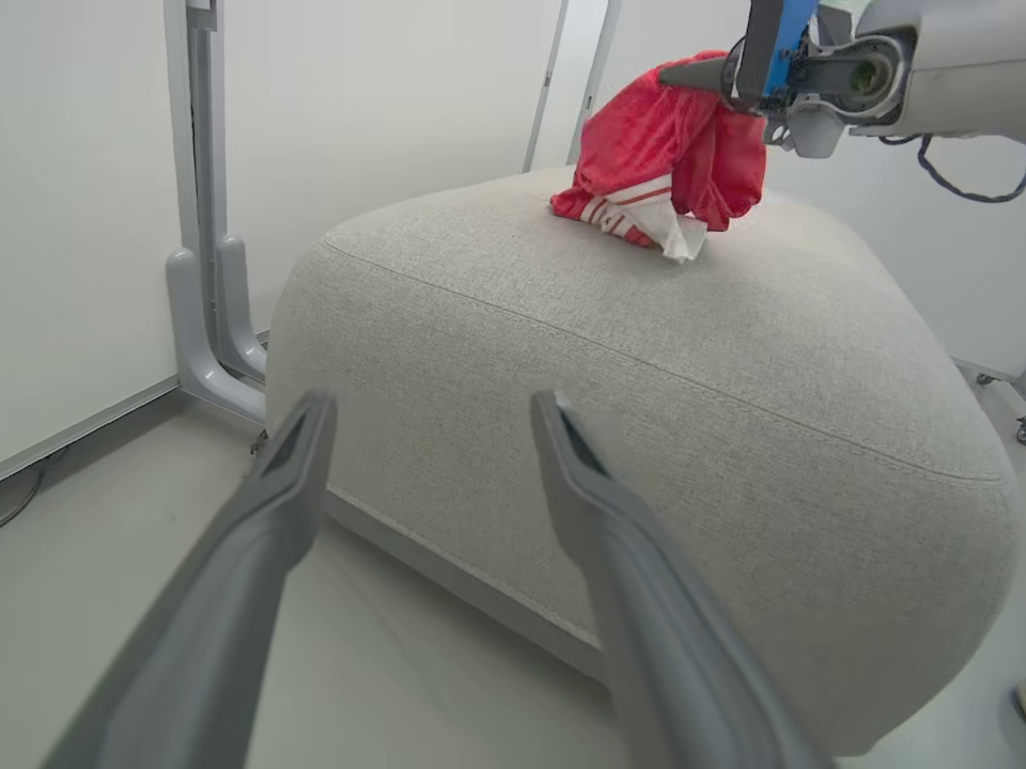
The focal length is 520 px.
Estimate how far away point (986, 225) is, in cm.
108.8
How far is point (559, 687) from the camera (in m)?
0.476
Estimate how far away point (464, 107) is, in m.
1.068
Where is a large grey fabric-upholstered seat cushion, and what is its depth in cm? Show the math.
Location: (623, 351)
Opposite edges: (278, 303), (1015, 542)
Size in the image = sqrt((1015 - 278)^2 + (542 - 303)^2) = 775 px
Actual size ≈ 52.1 cm
Distance from the camera = focal length * actual size / size in the image = 520 * 52.1 / 775 = 35.0 cm
